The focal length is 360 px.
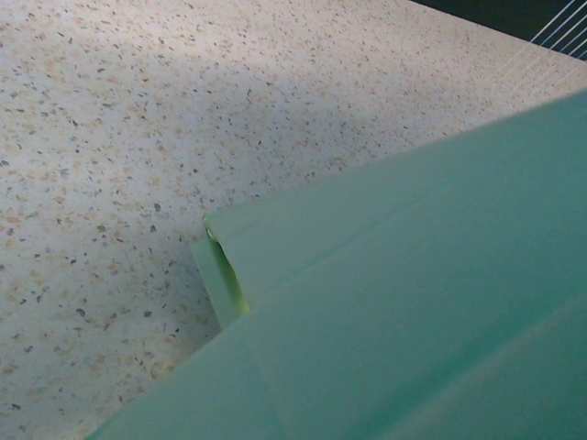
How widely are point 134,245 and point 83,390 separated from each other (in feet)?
0.202

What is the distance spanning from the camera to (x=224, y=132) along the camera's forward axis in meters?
0.211

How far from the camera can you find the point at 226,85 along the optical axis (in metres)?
0.228

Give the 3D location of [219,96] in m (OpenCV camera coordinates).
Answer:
(-0.046, -0.077, 0.222)

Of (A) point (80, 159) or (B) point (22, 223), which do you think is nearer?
(B) point (22, 223)

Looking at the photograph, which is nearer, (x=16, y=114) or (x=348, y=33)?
(x=16, y=114)

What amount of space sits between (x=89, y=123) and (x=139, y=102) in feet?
0.099

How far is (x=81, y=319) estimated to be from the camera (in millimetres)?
144

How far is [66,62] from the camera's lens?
0.636 feet

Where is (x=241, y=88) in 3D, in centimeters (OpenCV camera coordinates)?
(-3.4, -8.5, 23.2)

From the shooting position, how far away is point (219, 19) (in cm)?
25.5

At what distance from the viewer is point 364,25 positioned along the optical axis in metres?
0.321

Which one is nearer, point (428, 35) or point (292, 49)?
point (292, 49)

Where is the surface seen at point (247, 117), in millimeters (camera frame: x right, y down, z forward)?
(-29, -63, 223)

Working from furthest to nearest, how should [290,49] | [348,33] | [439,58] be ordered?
[439,58]
[348,33]
[290,49]

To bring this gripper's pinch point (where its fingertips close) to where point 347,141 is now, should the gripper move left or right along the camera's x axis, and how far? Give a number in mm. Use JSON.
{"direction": "right", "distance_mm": 36}

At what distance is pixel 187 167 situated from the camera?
0.192m

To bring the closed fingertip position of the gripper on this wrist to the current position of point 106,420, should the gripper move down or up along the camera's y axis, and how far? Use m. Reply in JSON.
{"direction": "down", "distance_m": 0.041}

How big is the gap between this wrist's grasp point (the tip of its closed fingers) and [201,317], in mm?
81

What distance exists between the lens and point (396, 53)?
1.047 feet

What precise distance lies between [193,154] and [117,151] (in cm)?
3.8

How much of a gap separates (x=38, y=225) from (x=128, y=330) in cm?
6.1

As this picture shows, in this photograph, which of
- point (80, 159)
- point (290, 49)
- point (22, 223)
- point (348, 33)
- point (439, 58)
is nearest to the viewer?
point (22, 223)

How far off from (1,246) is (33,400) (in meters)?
0.063

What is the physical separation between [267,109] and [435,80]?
180 millimetres

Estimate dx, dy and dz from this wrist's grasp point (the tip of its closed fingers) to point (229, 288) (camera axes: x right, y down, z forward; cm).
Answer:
(-2.8, -0.6, 5.6)

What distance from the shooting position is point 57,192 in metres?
0.162
